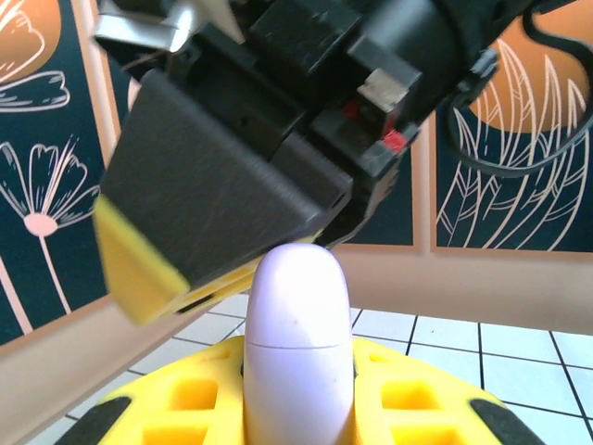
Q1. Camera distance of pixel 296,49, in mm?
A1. Approximately 84 mm.

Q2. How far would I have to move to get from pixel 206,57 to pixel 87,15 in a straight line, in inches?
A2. 23.3 in or so.

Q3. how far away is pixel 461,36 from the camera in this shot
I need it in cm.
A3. Around 11.1 cm.

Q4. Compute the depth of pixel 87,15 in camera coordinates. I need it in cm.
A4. 54.7 cm.

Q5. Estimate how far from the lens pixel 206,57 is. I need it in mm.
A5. About 104 mm from the camera.

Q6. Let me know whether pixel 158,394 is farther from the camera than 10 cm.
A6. No

